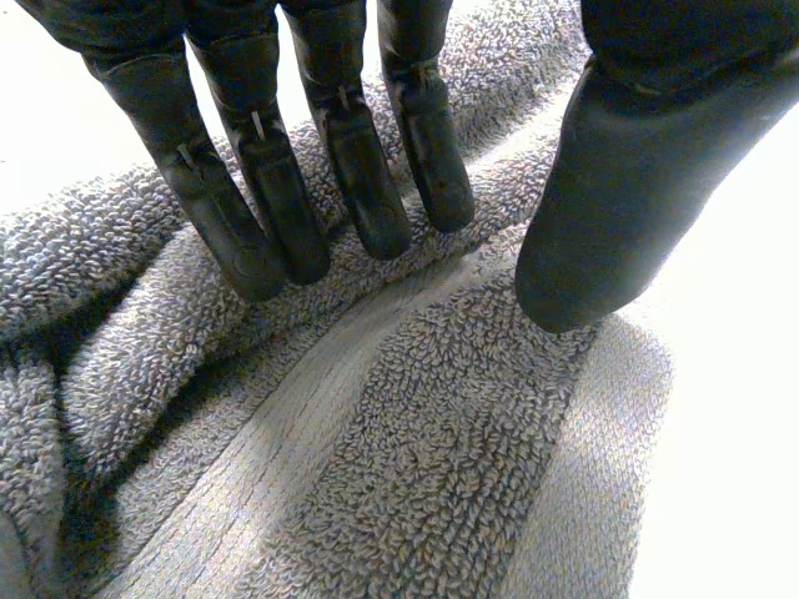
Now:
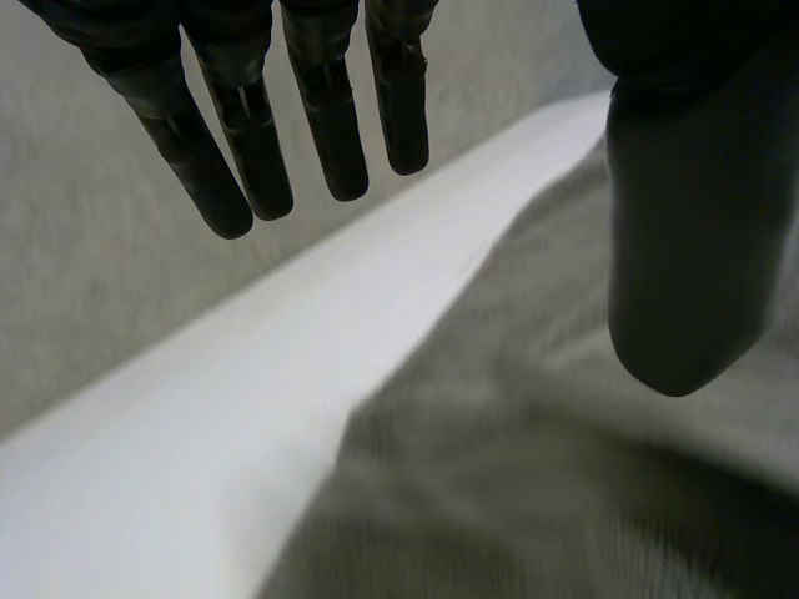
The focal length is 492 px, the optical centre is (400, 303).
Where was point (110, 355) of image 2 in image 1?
out of view
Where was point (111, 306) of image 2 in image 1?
out of view
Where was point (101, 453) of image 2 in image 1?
out of view
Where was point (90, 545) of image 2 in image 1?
out of view
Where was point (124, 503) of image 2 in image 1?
out of view
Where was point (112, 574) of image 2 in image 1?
out of view
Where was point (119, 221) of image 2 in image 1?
out of view
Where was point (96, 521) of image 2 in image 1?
out of view
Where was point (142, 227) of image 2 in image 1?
out of view
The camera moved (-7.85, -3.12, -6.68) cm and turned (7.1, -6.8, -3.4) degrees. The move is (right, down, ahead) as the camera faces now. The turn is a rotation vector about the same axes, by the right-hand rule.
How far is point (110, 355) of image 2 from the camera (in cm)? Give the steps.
Same point in image 1: out of view, so can't triangulate
Depth by eye ≈ 62.1 cm
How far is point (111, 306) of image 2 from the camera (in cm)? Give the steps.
Same point in image 1: out of view, so can't triangulate
Depth by eye ≈ 61.5 cm
